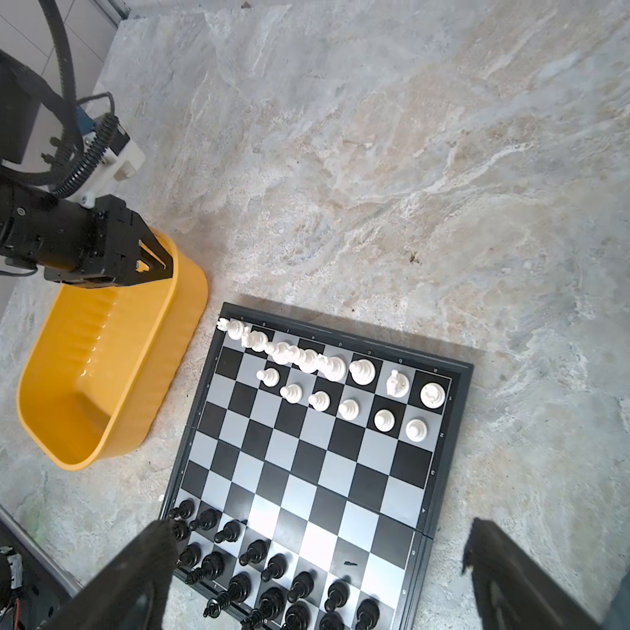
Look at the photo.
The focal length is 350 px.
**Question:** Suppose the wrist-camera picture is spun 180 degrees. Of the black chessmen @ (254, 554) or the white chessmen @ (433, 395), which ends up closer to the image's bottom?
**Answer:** The white chessmen

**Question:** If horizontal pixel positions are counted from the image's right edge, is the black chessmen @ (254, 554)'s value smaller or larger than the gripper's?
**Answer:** Larger

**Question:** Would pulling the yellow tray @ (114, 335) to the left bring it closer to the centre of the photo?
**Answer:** No

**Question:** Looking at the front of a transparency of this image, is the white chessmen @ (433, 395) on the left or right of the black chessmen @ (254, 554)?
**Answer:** Right

